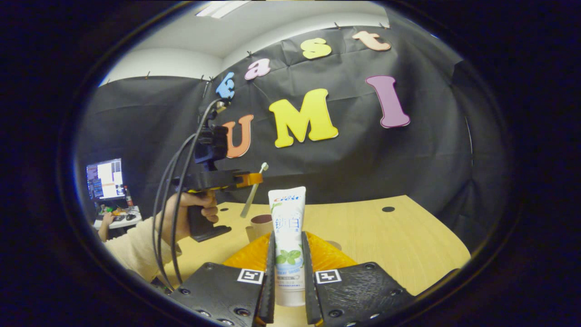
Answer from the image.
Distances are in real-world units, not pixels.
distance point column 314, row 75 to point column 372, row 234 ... 0.915 metres
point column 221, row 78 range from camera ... 1.092 metres
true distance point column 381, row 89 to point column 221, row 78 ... 1.424 metres
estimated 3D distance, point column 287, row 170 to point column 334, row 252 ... 0.682 metres
